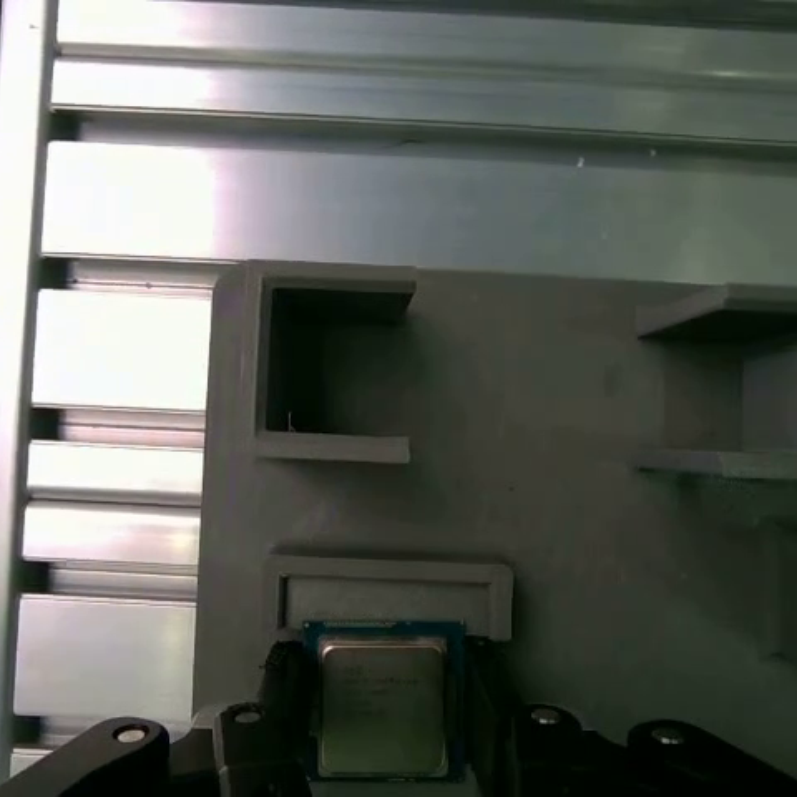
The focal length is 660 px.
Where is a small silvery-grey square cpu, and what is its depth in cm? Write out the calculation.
Pixel: (384, 684)
Edges: (322, 707), (444, 707)
Span in pixels = 444 - 322 = 122 px
Real span ~ 2.6 cm
Distance from the camera = focal length * real span / span in pixels = 660 * 2.6 / 122 = 14.1 cm
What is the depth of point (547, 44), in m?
0.177
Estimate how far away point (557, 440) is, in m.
0.165
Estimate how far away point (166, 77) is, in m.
0.176
